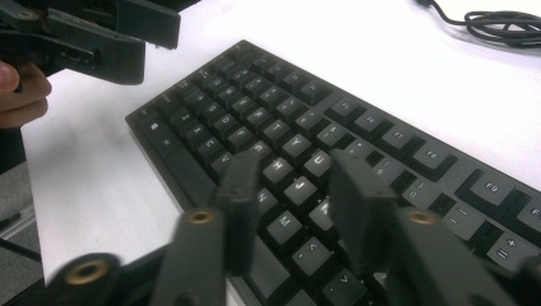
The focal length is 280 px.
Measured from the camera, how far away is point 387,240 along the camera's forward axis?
0.072m

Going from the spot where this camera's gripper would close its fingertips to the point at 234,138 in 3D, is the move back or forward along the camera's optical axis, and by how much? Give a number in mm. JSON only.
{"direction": "forward", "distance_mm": 66}

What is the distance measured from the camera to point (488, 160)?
6.13 inches

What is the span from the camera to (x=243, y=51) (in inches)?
9.55

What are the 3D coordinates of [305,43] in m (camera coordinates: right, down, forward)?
(0.034, -0.105, 0.266)

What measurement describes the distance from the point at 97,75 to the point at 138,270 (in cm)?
11.3

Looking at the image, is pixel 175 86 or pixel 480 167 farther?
pixel 175 86

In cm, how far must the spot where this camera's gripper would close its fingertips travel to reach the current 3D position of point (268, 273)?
5.0

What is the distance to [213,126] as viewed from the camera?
7.52 inches

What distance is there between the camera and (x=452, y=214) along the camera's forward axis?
0.394ft

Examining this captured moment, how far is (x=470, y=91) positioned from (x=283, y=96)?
0.421ft

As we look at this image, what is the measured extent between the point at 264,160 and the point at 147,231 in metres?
0.087

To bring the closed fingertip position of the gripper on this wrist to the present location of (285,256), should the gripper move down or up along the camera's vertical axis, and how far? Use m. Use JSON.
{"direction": "down", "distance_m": 0.042}

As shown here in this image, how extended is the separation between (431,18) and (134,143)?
284 mm

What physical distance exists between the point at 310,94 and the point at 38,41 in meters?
0.144

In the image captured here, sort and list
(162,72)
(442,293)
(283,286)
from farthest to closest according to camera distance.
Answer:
(162,72)
(283,286)
(442,293)

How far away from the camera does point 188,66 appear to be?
283mm

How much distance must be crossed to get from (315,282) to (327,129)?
85 millimetres

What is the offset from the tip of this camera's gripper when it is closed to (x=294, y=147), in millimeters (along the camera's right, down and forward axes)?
(5, -10, 50)

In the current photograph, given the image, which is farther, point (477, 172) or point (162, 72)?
point (162, 72)

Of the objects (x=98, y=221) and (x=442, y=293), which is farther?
(x=98, y=221)

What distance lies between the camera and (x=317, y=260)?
12.2cm

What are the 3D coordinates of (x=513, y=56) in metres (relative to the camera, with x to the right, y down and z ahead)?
(0.177, -0.070, 0.201)

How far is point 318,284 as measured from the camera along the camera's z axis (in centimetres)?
11.8

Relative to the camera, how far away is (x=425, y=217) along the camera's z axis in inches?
2.64

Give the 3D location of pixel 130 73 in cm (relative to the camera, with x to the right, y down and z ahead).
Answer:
(-6.8, -3.9, 13.6)

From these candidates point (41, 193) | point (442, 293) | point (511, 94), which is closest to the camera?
point (442, 293)
